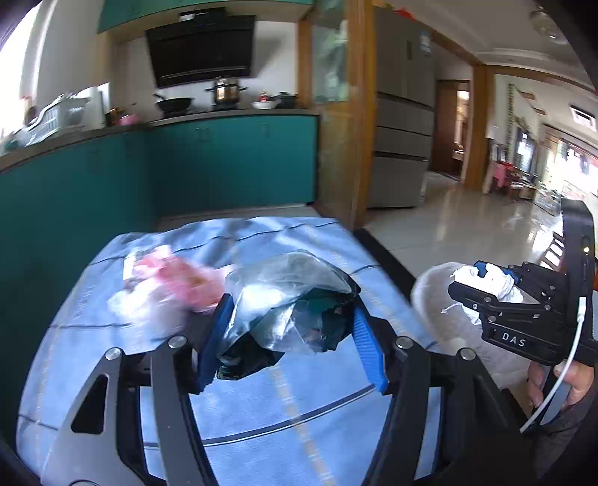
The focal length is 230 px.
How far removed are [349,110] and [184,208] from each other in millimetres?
1347

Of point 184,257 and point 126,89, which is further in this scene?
point 126,89

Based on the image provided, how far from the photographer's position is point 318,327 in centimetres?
9.0

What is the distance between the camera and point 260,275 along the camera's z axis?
104 mm

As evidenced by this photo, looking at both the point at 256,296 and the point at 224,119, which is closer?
the point at 256,296

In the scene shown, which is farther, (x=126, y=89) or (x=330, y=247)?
(x=126, y=89)

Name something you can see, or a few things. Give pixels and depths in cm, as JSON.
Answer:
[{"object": "grey fridge", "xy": [404, 131], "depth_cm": 156.2}, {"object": "bin", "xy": [434, 295], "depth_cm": 34.1}, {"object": "blue cloth", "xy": [262, 411], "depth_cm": 16.0}]

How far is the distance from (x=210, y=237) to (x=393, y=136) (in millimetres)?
1730

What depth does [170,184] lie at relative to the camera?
150.5cm

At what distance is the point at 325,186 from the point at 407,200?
86.9 centimetres

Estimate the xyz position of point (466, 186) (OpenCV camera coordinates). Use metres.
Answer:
(3.192, -0.977, 3.171)

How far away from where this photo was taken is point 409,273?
1.119 meters

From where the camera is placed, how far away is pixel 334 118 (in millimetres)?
1339

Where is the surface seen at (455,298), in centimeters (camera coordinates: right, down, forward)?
(15.4, 5.4, 16.9)

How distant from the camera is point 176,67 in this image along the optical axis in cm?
135.5

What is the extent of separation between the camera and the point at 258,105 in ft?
4.817

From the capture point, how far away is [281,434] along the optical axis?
0.462ft

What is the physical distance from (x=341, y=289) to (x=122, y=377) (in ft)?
0.306
